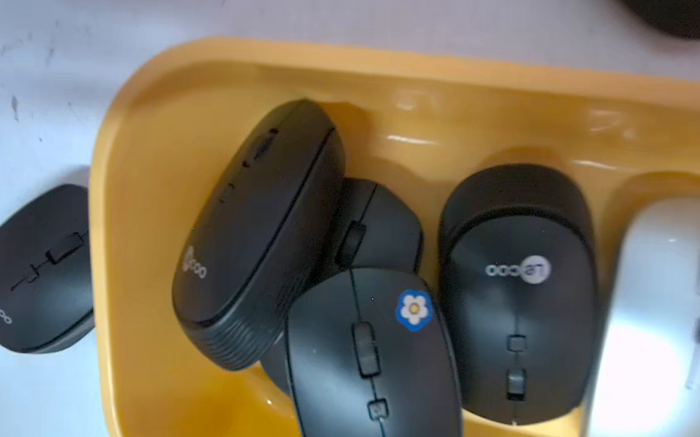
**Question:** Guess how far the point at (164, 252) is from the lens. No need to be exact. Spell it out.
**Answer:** eighteen centimetres

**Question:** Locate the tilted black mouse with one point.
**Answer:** (260, 231)

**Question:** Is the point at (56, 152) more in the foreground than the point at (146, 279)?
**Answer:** no

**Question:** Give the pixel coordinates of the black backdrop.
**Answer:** no black backdrop in this image

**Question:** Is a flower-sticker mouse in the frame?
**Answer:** yes

